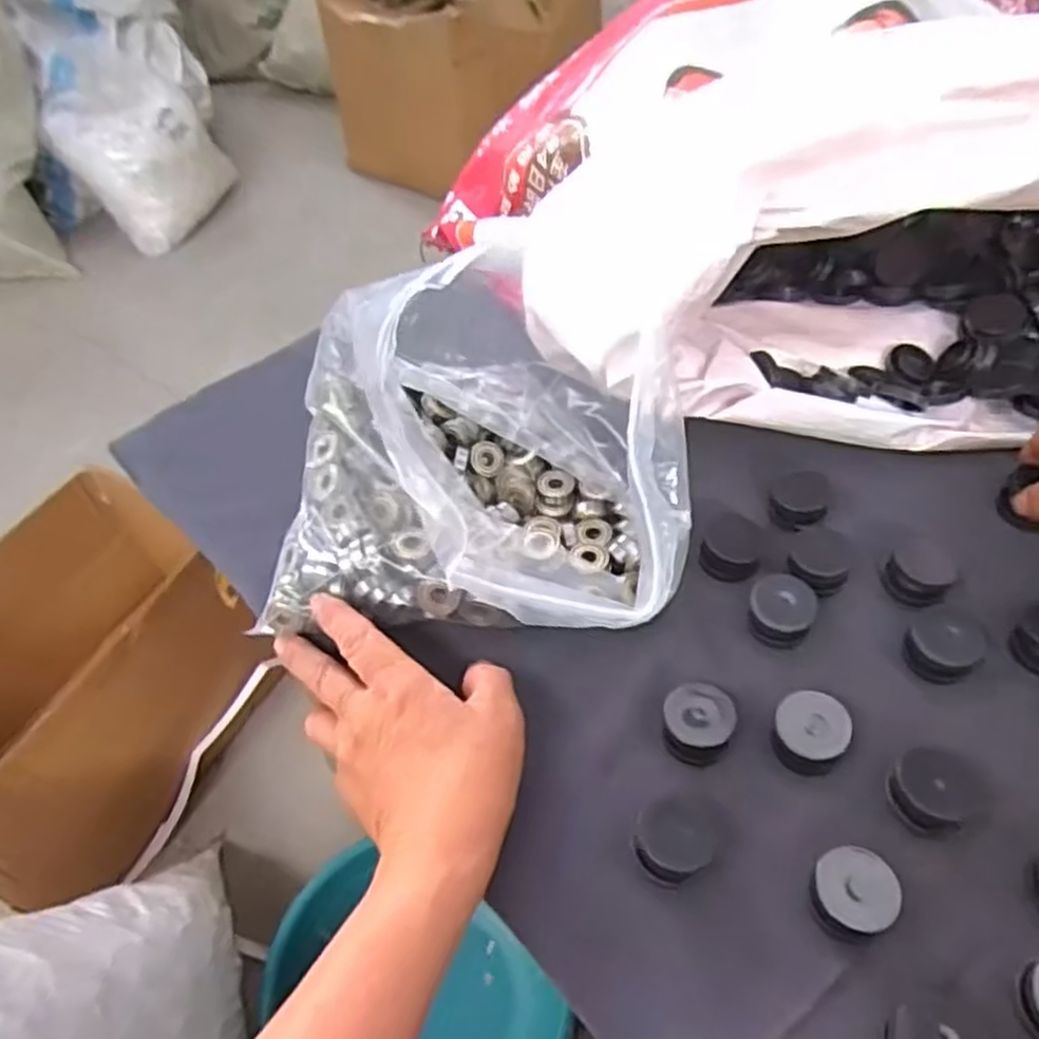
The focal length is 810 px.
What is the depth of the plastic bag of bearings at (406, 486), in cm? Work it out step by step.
Endpoints: (304, 444), (685, 442)
Actual span ≈ 19.9 cm
Span in pixels = √((685 - 304)² + (444 - 442)²) = 381 px
Depth = focal length × actual span / span in pixels = 810 × 19.9 / 381 = 42.3 cm
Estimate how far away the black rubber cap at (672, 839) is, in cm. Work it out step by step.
Endpoints: (676, 795), (676, 884)
Actual span ≈ 3.8 cm
Span in pixels = 884 - 795 = 89 px
Depth = focal length × actual span / span in pixels = 810 × 3.8 / 89 = 34.6 cm
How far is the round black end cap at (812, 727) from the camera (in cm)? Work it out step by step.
Endpoints: (812, 690), (812, 775)
Actual span ≈ 3.9 cm
Span in pixels = 775 - 690 = 85 px
Depth = focal length × actual span / span in pixels = 810 × 3.9 / 85 = 37.2 cm
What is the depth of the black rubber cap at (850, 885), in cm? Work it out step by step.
Endpoints: (810, 891), (902, 891)
Actual span ≈ 3.7 cm
Span in pixels = 902 - 810 = 92 px
Depth = focal length × actual span / span in pixels = 810 × 3.7 / 92 = 32.6 cm
